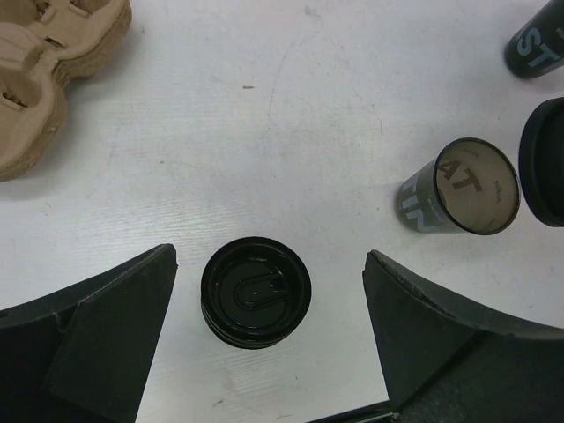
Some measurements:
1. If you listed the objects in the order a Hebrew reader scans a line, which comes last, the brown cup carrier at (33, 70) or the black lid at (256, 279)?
the brown cup carrier
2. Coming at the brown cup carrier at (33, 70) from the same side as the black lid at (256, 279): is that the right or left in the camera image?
right
